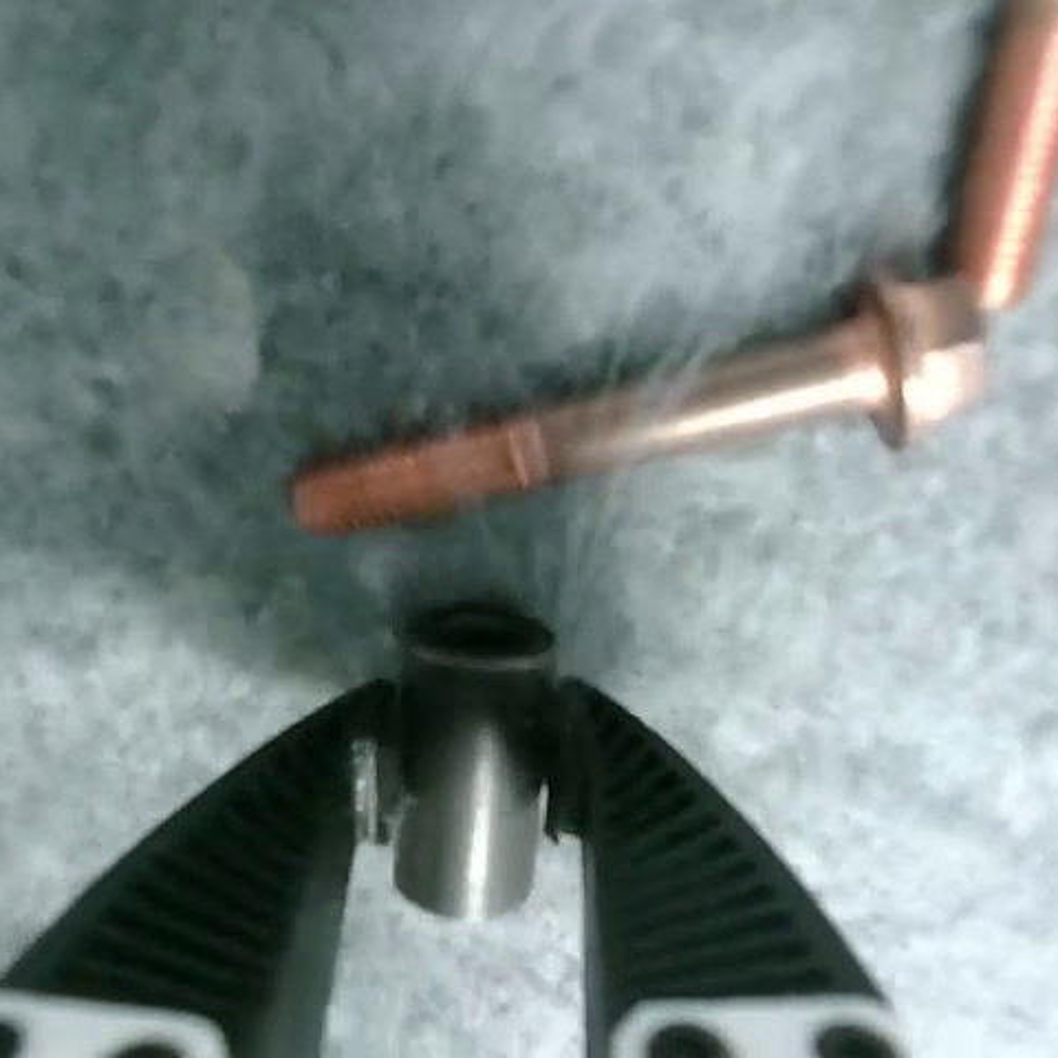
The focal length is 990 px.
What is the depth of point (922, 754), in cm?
12.2
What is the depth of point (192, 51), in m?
0.101
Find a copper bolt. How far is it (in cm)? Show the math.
Pixel: (902, 362)
Edge pixels: (411, 519), (981, 333)
Size in the image = sqrt((981 - 411)^2 + (519 - 333)^2) = 600 px
Actual size: about 6.3 cm
Depth = focal length * actual size / size in the image = 990 * 6.3 / 600 = 10.4 cm
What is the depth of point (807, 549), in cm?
11.5
